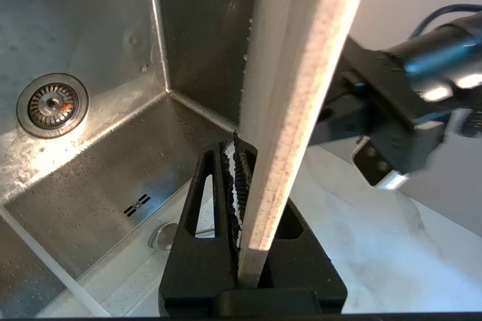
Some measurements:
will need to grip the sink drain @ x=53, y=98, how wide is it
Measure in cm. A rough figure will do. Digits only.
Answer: 11
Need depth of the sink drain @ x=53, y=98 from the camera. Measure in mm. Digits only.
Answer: 468
